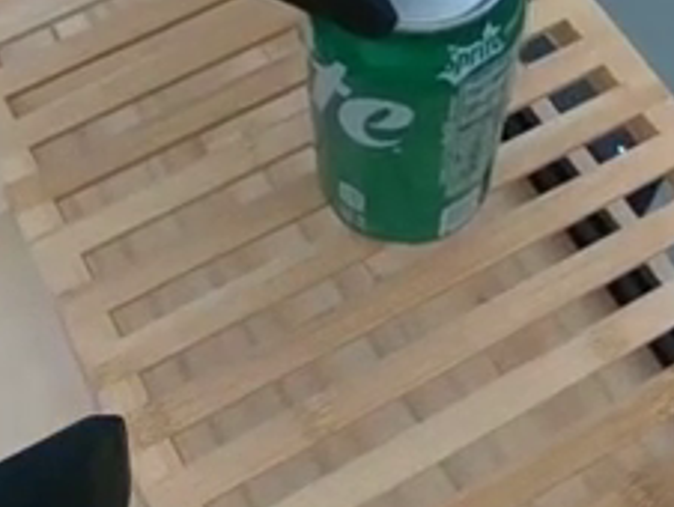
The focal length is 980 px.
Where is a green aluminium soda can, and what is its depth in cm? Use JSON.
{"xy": [416, 84], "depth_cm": 26.7}
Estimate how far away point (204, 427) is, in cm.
34.8
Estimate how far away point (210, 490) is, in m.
0.331
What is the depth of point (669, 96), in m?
0.397
